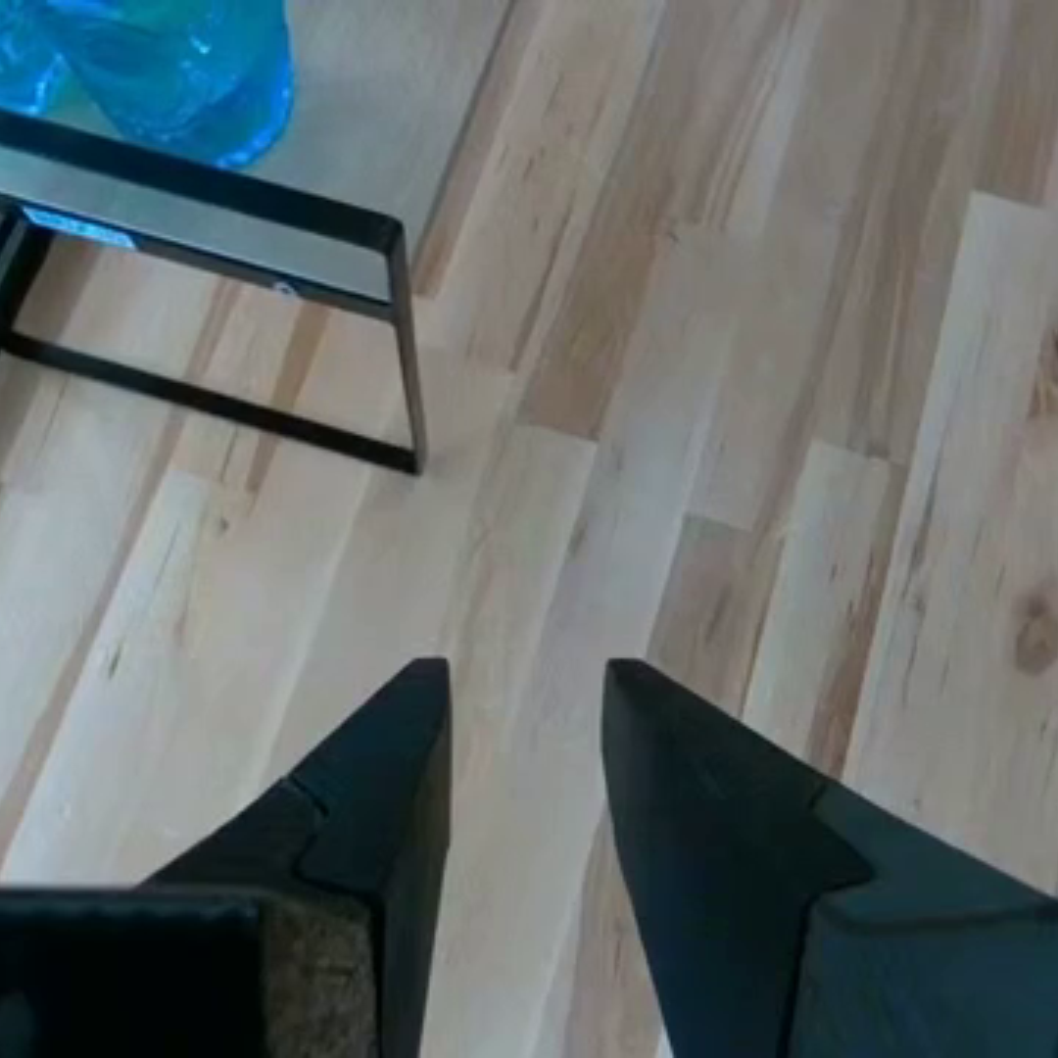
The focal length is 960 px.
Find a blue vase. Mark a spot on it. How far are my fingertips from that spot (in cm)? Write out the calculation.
Where the fingertips would meet: at (541, 704), depth ≈ 11.0 cm
Blue vase: at (174, 60), depth ≈ 23.9 cm
Forward = object depth - fingertip depth = 23.9 - 11.0 = 12.9 cm
Right of the fingertips ≈ -8.0 cm
Down from the fingertips ≈ -14.0 cm
Distance = sqrt(forward^2 + right^2 + down^2) = sqrt(12.9^2 + (-8.0)^2 + (-14.0)^2) = 20.6 cm
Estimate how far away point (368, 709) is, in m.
0.088
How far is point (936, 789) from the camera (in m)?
0.379
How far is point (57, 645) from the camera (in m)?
0.403
